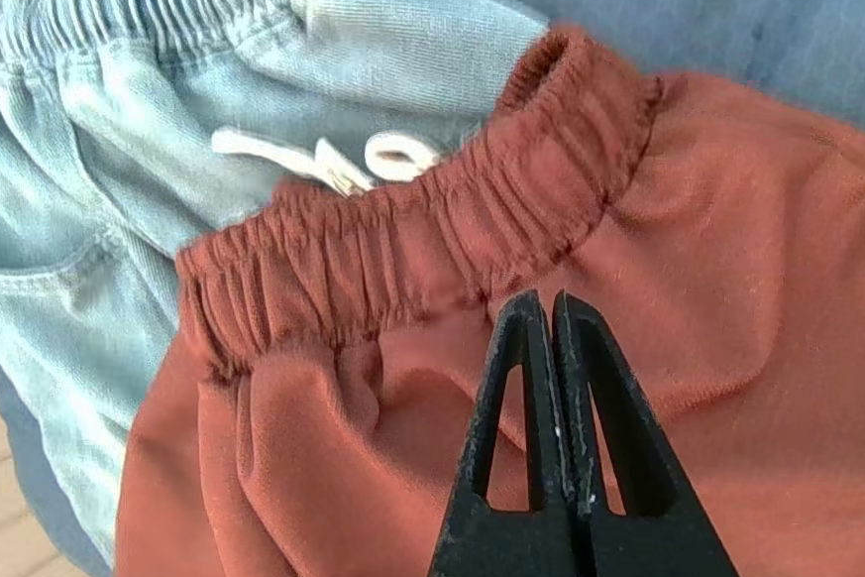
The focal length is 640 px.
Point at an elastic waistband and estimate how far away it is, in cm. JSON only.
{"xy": [337, 267], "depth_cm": 16.4}
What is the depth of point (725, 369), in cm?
16.1
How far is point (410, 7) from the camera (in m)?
0.202
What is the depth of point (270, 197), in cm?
25.9
